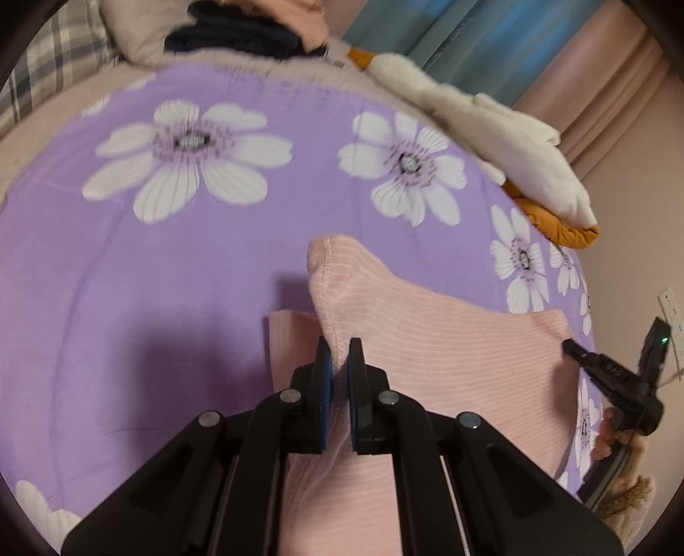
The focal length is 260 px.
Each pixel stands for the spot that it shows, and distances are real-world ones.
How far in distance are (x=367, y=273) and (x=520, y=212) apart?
539 mm

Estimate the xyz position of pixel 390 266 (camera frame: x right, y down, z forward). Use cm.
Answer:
(5.1, -1.4, 27.9)

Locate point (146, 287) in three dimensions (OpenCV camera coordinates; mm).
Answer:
(-140, 6, 149)

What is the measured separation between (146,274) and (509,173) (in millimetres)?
703

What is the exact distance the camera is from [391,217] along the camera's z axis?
32.7 cm

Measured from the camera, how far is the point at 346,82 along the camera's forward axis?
0.385 meters

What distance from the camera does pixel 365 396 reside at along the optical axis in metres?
0.078

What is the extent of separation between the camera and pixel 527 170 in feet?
1.517

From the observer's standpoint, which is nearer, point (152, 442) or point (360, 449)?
point (360, 449)

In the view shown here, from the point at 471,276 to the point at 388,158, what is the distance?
0.220 m

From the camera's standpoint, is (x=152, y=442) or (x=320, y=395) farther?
(x=152, y=442)

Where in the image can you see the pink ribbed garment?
(449, 355)

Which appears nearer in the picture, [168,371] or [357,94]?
[168,371]

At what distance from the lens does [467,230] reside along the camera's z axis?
385 mm

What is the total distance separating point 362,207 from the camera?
0.314m

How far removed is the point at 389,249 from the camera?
11.57 inches

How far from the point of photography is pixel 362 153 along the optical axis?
14.59 inches

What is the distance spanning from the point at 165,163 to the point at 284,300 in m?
0.195
